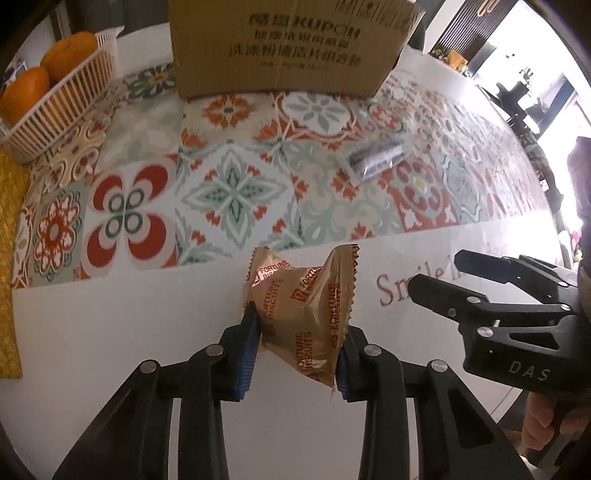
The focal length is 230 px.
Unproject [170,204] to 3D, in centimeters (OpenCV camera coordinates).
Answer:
(-9.3, -3.5, 15.2)

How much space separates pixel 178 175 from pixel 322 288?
146 mm

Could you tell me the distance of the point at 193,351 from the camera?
129 mm

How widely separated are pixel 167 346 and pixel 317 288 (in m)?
0.11

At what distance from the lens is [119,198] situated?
14.4 cm

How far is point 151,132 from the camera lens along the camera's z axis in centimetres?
16.5

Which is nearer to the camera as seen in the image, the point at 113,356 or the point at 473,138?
the point at 113,356

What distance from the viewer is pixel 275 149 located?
182 millimetres

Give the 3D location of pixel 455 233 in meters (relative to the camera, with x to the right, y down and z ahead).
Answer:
(0.177, -0.020, 0.201)

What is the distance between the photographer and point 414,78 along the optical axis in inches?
12.18

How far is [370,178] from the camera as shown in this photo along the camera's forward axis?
0.635 ft

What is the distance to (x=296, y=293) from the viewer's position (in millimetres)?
97

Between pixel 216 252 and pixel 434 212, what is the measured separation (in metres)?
0.21

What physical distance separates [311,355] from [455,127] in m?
0.43

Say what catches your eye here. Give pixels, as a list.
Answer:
- cardboard box (288, 44)
- white basket (59, 115)

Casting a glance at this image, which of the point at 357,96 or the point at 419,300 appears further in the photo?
the point at 357,96

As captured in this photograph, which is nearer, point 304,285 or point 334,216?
point 304,285

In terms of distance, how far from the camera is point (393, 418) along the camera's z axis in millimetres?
45
